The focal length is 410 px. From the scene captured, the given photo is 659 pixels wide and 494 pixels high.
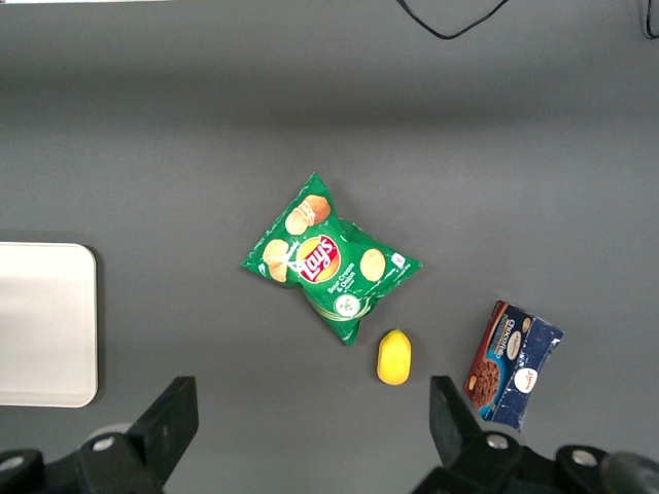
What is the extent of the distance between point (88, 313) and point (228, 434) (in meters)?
0.271

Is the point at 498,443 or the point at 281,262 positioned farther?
the point at 281,262

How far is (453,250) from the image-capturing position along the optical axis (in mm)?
598

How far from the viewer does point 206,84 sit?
573 mm

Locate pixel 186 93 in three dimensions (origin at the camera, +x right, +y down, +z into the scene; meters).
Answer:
(-0.208, -0.211, 0.573)

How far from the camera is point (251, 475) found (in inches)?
24.56

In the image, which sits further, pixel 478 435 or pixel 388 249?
pixel 388 249

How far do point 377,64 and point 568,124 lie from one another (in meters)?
0.287

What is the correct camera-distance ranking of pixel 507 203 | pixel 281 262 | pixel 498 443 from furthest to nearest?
1. pixel 507 203
2. pixel 281 262
3. pixel 498 443

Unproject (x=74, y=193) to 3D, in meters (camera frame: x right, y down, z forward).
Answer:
(-0.369, -0.071, 0.581)

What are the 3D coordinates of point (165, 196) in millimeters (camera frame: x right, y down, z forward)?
(-243, -68, 583)

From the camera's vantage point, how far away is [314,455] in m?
0.623

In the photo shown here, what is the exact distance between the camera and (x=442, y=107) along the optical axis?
0.581 meters

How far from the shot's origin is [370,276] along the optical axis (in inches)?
21.80

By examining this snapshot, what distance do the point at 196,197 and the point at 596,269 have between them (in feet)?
1.944

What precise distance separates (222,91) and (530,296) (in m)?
0.535

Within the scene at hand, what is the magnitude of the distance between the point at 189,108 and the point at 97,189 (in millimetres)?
175

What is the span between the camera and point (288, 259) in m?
0.552

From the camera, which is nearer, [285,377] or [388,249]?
[388,249]

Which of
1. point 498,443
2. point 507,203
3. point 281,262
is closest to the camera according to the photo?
point 498,443

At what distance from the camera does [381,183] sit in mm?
590

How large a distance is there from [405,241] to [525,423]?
346mm

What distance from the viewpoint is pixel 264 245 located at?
0.562 meters
